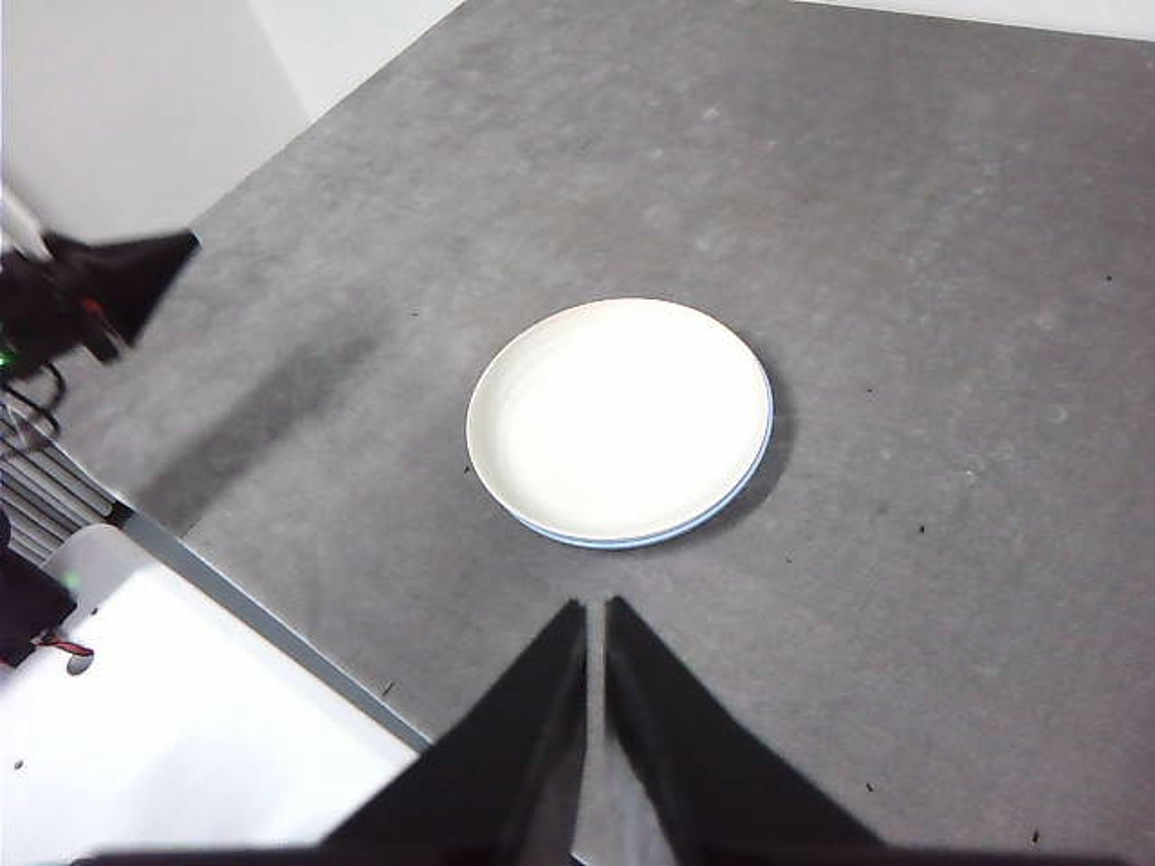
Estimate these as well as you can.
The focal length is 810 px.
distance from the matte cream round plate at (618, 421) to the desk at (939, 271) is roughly 26 centimetres
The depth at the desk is 58 centimetres.
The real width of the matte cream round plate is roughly 19 centimetres.
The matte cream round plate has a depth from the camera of 55 centimetres.
